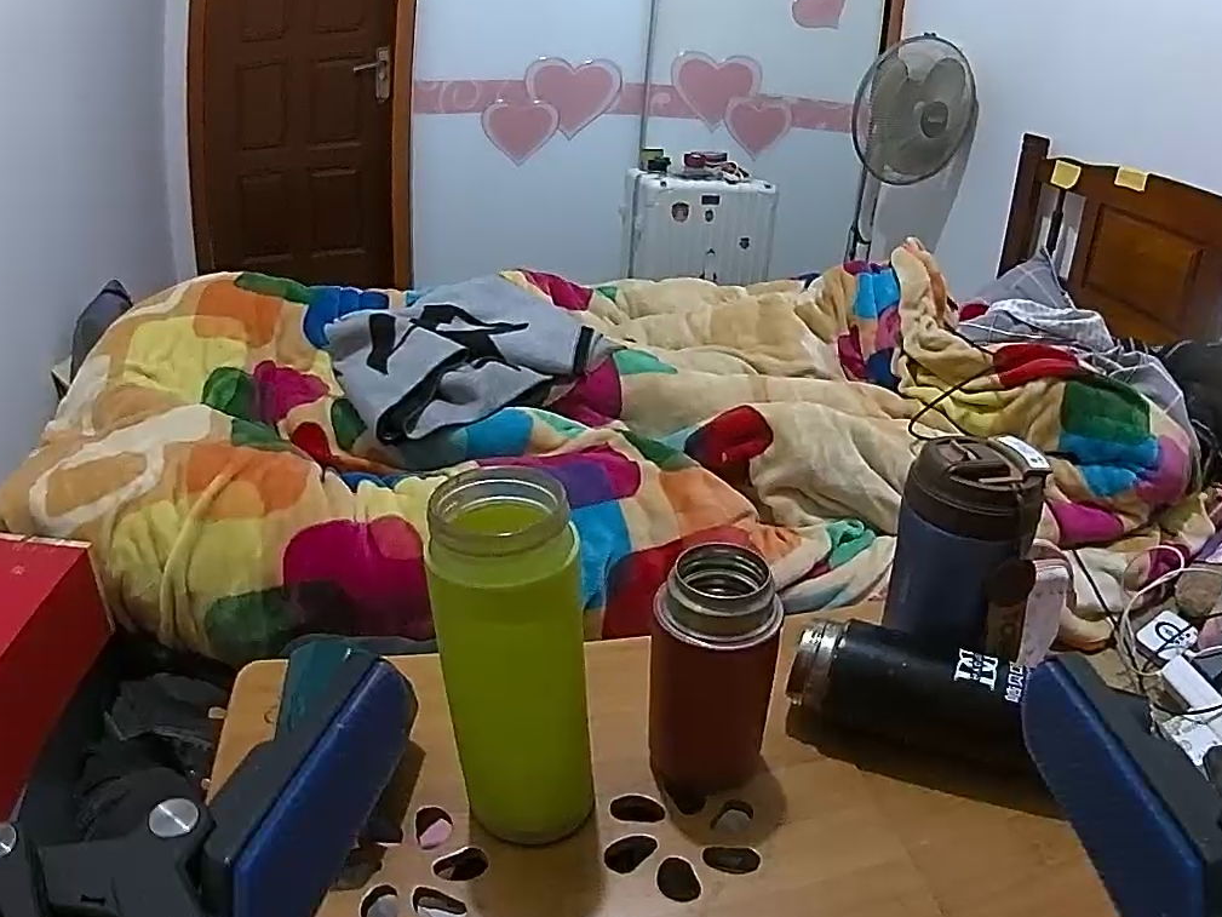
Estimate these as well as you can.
To tow the brown cup at <719, 614> over to the tall green cup at <505, 560>, which way should the robot drag it, right or left?
Left.
From the camera's view, which of left or right makes the statement 'the tall green cup at <505, 560> lies to the ___ of the brown cup at <719, 614>' true?
Left.
